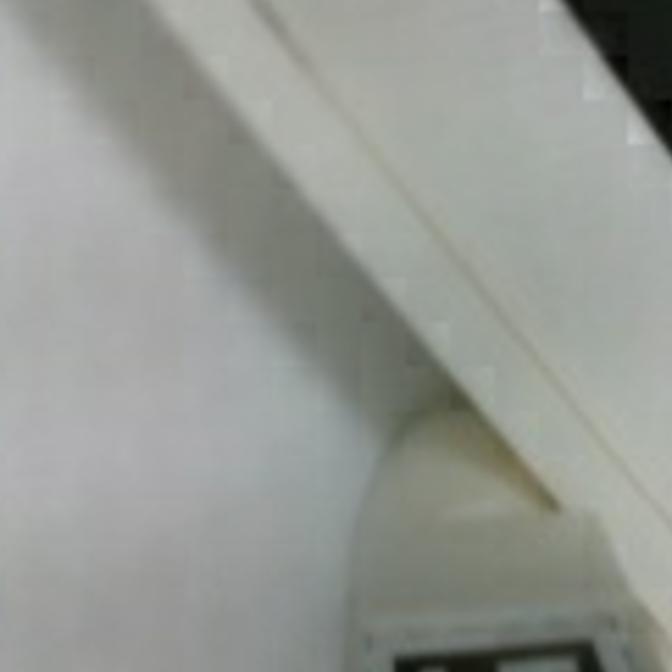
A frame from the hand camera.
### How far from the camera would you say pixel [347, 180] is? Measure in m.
0.101

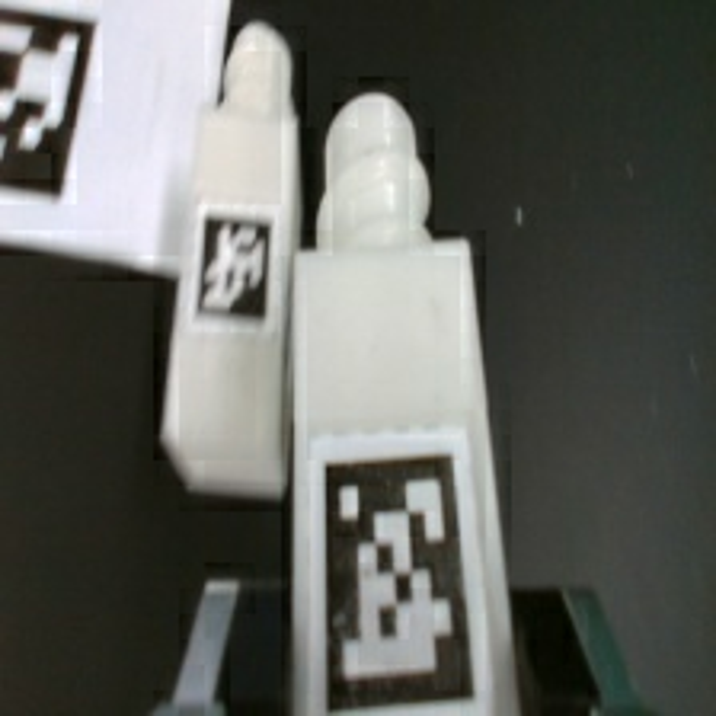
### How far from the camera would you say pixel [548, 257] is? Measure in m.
0.187

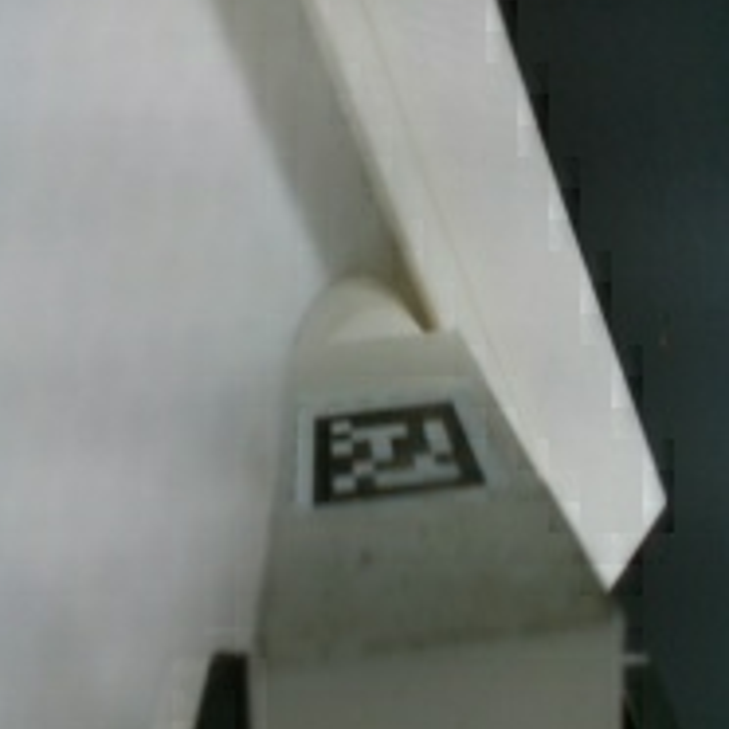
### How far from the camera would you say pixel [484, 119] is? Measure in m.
0.115

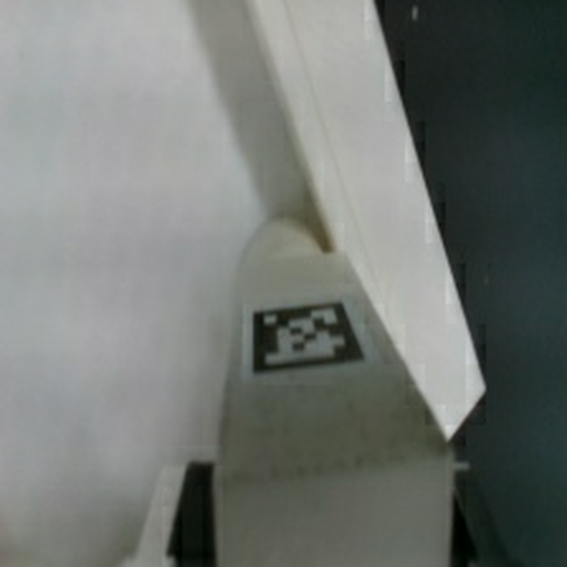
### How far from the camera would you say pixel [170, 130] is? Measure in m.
0.127

